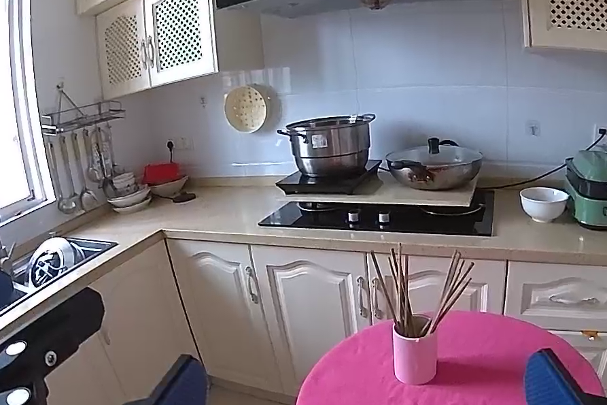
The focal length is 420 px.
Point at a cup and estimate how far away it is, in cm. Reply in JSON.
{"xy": [414, 355], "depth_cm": 70.3}
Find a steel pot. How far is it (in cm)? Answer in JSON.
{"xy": [327, 146], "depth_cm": 130.5}
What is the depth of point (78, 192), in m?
1.542
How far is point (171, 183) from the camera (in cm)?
180.6
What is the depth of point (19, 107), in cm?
124.0
